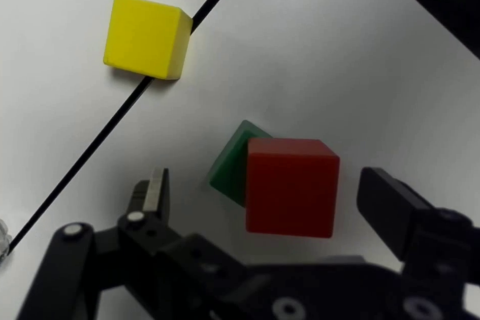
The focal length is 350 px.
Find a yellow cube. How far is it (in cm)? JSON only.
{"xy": [149, 33], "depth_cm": 24.1}
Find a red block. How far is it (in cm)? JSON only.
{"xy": [293, 165], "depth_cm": 19.5}
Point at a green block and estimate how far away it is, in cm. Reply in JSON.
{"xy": [228, 173], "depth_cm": 25.3}
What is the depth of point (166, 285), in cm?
9.4
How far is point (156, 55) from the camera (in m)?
0.243
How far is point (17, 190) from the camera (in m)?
0.339
